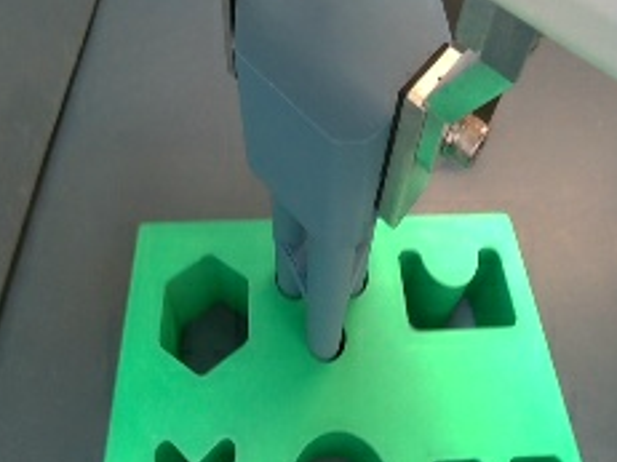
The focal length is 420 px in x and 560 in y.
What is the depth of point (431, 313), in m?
0.264
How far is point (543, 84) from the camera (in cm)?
38.3
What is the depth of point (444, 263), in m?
0.247
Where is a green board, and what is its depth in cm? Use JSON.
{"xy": [444, 372], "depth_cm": 21.9}
